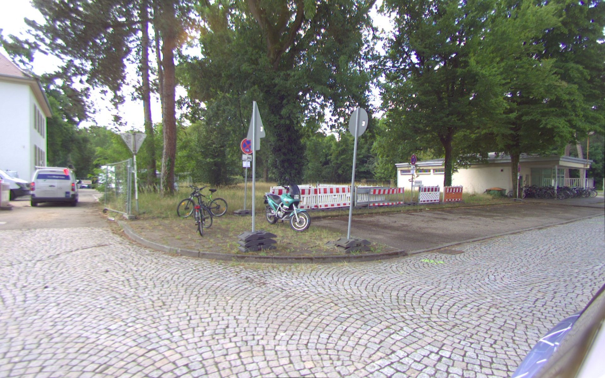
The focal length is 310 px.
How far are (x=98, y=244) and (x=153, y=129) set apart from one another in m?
15.7

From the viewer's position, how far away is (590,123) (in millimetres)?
20504

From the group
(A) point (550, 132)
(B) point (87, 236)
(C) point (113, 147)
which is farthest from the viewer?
(A) point (550, 132)

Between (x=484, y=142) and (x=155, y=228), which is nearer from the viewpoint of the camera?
(x=155, y=228)

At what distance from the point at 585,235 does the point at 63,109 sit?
18.3m

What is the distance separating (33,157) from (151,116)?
1694cm

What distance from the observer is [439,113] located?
748 inches

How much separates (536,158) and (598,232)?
2312 centimetres

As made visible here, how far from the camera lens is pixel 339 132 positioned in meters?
64.2

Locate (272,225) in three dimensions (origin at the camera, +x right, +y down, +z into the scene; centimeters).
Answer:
(-82, 121, 996)

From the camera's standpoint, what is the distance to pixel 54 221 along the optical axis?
10.5 metres

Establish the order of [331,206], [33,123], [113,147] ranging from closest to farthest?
[331,206], [113,147], [33,123]

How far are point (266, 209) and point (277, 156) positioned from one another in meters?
6.71

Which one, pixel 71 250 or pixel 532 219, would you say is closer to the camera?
pixel 71 250

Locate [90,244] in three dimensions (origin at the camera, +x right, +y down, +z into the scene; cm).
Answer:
(-479, 132, 721)

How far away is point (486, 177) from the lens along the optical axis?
108 ft

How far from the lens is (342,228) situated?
33.1 feet

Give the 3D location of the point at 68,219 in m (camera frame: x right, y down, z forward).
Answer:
(-8.15, 1.17, 11.09)

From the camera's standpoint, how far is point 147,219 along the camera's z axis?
10.5 metres

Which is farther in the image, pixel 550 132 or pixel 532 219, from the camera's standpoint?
pixel 550 132

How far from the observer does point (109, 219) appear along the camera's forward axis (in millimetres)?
11188

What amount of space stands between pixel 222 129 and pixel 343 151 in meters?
52.2

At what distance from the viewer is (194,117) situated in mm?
21024
